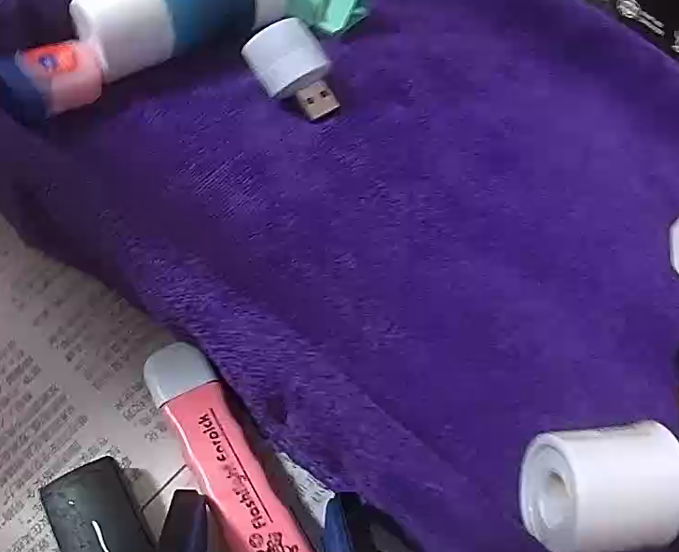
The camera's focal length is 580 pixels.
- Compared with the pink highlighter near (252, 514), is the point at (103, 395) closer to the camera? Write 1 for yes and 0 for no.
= 0
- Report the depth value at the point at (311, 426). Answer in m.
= 0.104
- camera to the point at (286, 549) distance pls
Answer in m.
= 0.105
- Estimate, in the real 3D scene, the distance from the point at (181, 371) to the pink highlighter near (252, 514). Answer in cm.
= 3.8
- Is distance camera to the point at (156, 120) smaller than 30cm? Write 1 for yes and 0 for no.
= 1
